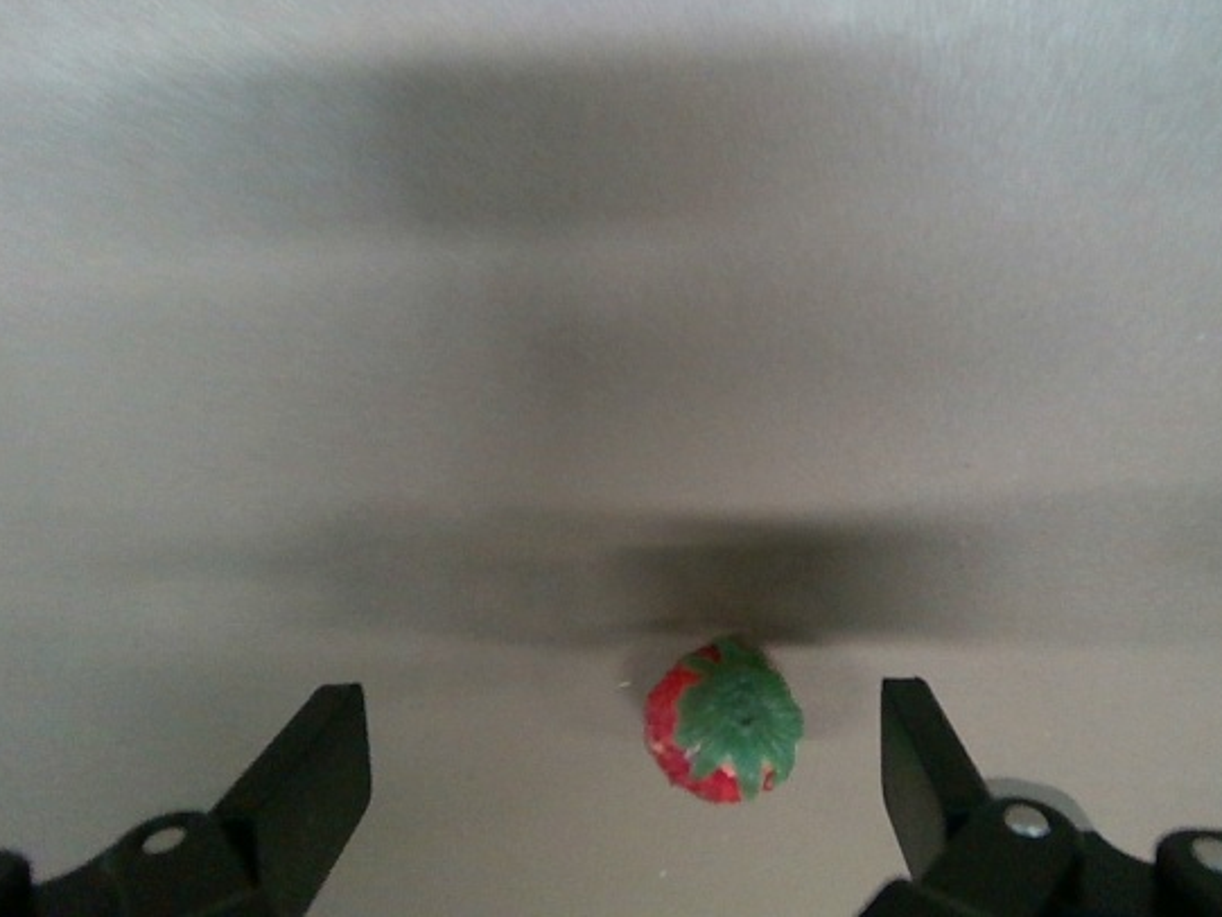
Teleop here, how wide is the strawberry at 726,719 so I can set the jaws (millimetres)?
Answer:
30 mm
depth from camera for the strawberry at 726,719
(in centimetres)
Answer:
17.4 cm
